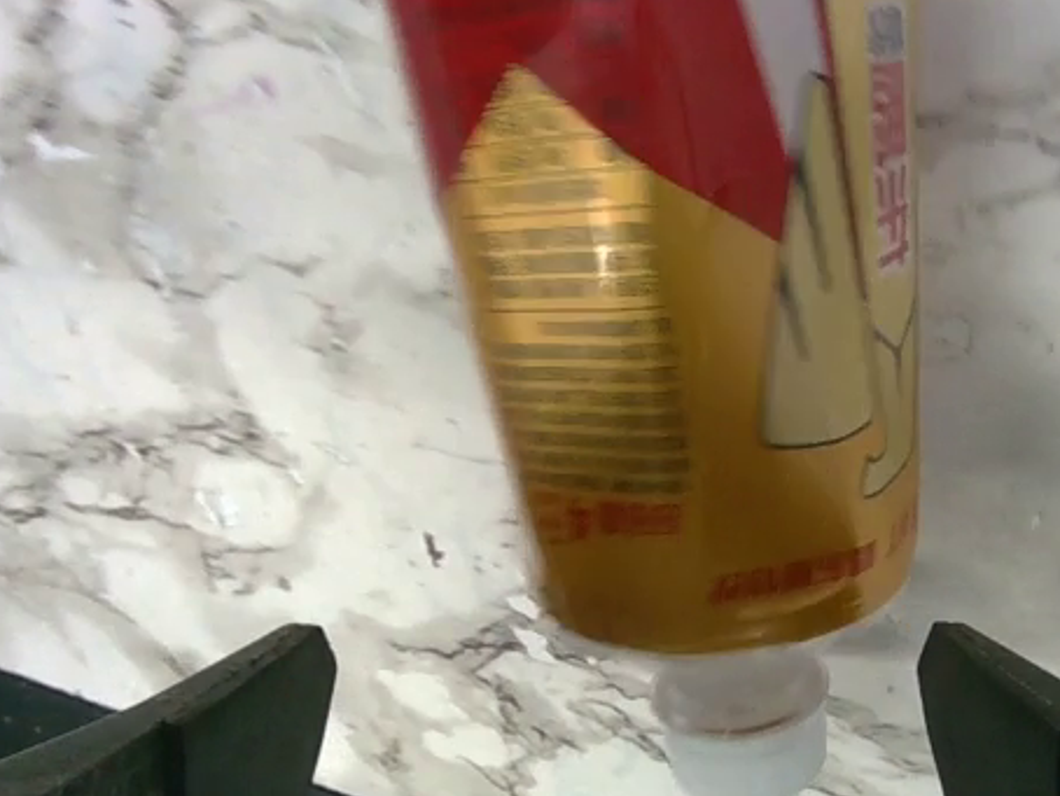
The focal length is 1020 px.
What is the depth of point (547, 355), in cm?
13.1
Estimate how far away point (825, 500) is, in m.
0.14
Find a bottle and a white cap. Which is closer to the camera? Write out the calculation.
Bottle: at (661, 96), depth ≈ 11.4 cm
White cap: at (736, 773), depth ≈ 17.2 cm
Compare the depths: 11.4 < 17.2
Answer: bottle
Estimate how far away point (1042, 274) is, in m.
0.17
